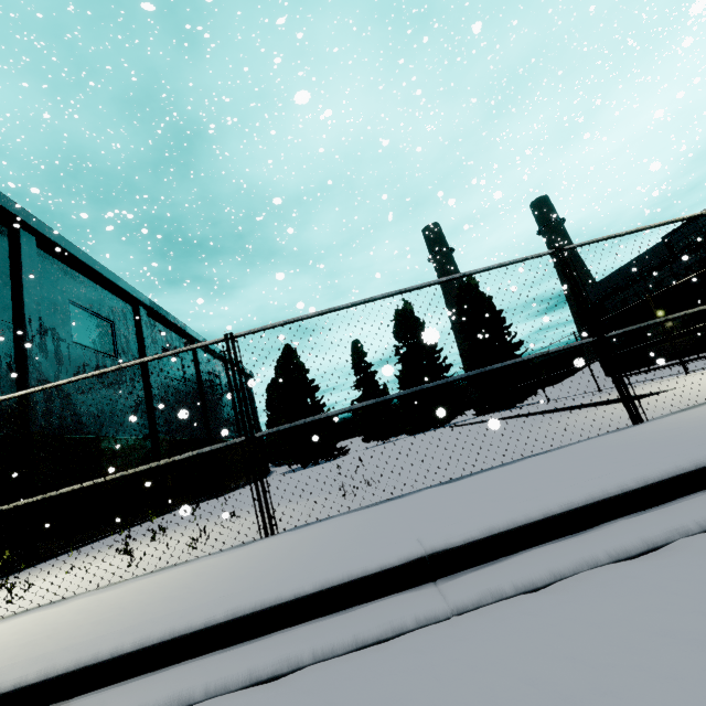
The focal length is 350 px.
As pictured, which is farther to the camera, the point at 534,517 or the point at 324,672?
the point at 534,517

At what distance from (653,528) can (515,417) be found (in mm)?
15491

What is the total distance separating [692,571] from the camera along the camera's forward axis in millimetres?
1918

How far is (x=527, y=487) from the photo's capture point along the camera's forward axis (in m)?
3.54

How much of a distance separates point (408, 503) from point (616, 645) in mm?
2858

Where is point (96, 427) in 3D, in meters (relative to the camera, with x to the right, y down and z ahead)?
(-14.03, 4.07, 19.31)

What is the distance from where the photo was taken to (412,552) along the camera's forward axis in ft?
8.56

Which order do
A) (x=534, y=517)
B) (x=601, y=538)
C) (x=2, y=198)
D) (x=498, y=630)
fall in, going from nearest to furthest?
(x=498, y=630)
(x=601, y=538)
(x=534, y=517)
(x=2, y=198)

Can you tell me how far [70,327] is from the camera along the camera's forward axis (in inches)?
763

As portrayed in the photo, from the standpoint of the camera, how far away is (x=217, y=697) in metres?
2.03

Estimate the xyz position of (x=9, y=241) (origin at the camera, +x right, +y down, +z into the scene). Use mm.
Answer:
(-16351, -5328, 16797)

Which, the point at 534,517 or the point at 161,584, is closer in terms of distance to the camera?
the point at 534,517

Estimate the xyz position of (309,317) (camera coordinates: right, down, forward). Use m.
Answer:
(-0.69, -0.57, 5.59)

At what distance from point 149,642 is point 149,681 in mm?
218

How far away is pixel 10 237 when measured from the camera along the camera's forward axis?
1684 centimetres

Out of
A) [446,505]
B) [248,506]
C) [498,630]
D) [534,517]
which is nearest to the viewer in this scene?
[498,630]

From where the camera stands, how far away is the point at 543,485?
339cm

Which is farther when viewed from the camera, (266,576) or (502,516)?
(266,576)

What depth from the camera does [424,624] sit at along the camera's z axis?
6.99 feet

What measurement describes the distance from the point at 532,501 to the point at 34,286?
2236 centimetres

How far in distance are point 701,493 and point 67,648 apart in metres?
4.88

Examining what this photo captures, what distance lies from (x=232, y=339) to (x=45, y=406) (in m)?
15.8

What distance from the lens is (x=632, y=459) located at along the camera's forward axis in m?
3.44
